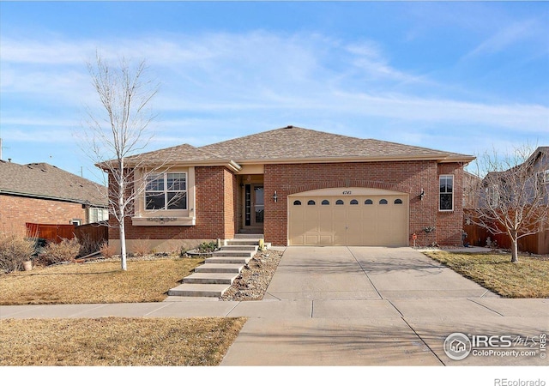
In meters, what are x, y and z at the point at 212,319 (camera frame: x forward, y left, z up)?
(6.89, 1.20, -2.45)

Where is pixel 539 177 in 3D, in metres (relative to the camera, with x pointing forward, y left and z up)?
(13.78, -10.28, 0.61)

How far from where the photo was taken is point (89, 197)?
2725 centimetres

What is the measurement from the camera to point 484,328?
20.0ft

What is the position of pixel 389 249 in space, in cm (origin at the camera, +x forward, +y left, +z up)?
(1461, -470, -231)

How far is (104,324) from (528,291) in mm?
9451

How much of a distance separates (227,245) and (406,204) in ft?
25.7

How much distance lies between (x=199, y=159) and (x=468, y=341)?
1166 cm

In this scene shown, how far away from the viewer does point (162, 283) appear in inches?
401

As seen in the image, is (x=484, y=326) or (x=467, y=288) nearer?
(x=484, y=326)

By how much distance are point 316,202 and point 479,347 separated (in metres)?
10.8

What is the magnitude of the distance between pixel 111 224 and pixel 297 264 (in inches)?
342

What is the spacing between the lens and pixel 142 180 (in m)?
14.3

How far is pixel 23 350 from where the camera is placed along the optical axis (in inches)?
214

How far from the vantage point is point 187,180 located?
14992 millimetres

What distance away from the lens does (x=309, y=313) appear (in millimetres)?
7273

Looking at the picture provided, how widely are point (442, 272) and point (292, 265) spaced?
462cm

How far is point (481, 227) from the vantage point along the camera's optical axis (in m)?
17.4

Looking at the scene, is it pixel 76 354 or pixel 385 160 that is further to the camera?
pixel 385 160

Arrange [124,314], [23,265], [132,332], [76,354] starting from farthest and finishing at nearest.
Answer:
[23,265] → [124,314] → [132,332] → [76,354]

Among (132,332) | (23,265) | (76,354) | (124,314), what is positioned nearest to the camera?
(76,354)

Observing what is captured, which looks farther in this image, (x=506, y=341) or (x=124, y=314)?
(x=124, y=314)

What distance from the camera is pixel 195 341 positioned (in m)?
5.58
